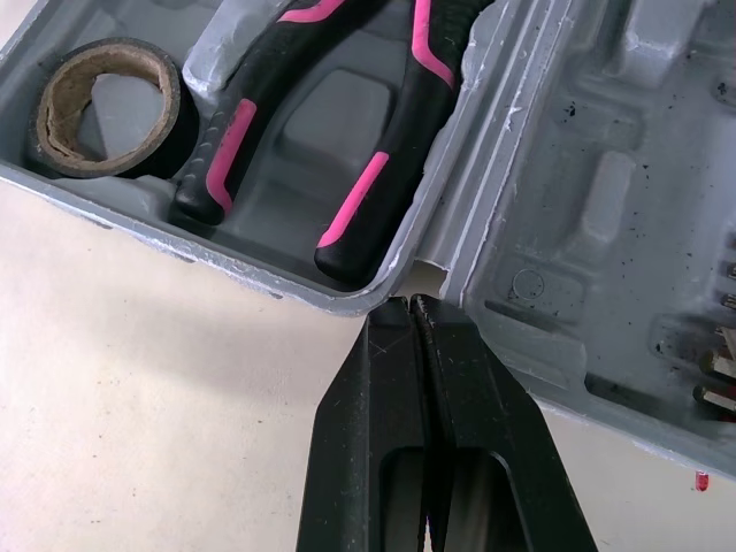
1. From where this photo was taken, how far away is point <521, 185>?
approx. 11.4 cm
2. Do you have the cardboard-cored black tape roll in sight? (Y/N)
Y
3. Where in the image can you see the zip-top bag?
zip-top bag not found
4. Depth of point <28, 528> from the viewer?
approx. 10.2 cm
